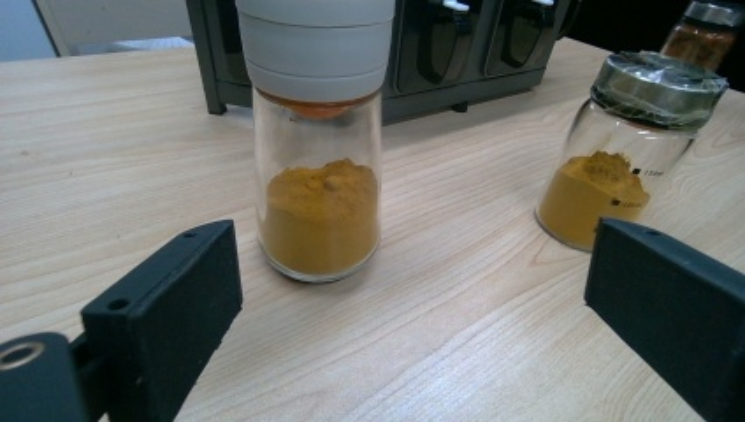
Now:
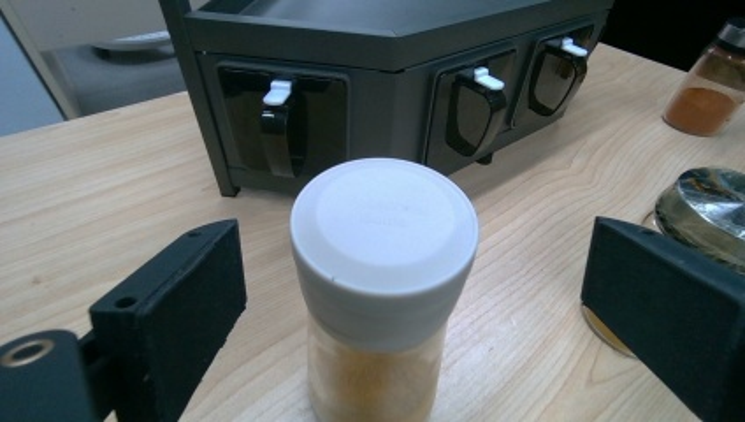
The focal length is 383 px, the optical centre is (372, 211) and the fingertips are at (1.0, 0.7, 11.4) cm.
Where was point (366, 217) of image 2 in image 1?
out of view
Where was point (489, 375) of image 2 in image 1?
[436, 249]
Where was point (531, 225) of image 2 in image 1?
[496, 155]
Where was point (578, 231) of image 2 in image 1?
[542, 162]
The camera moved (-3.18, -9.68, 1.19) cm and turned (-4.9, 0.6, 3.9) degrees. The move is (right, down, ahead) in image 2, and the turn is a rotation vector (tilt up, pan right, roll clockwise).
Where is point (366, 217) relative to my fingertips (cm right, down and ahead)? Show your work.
Same point in image 1: out of view, so can't triangulate
Depth ≈ 12.0 cm
Right of the camera = (x − centre x) × depth ÷ focal length = (366 − 372) × 12.0 ÷ 383 = -0.2 cm
Down from the camera = (y − centre y) × depth ÷ focal length = (217 − 211) × 12.0 ÷ 383 = 0.2 cm
Offset = (right, down, depth) − fingertips = (-0.2, 0.2, 12.0) − (1.0, 0.7, 11.4) = (-1.2, -0.5, 0.6) cm
Between the fingers? maybe
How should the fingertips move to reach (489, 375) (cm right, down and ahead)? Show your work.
Same point in image 1: (436, 249)
Lens distortion: small
With the camera's turn undone = (436, 249) rotated by (4.9, -0.6, -3.9) degrees = (433, 212)
Parallax in y = 212 − 375 = -163 px
Pixels from centre = 212 − 211 = 1 px
Depth = (focal length × move down − pixels from centre × move ahead) ÷ parallax = (383 × (-9.68) − 1 × 1.19) ÷ (-163) = (-3707.44 − 1.19) ÷ (-163) = -3708.63 ÷ (-163) = 22.8 cm
Right of the camera = (x − centre x) × depth ÷ focal length = (489 − 372) × 22.8 ÷ 383 = 7.0 cm
Down from the camera = (y − centre y) × depth ÷ focal length = (375 − 211) × 22.8 ÷ 383 = 9.8 cm
Offset = (right, down, depth) − fingertips = (7.0, 9.8, 22.8) − (1.0, 0.7, 11.4) = (6.0, 9.1, 11.4) cm
Between the fingers? no
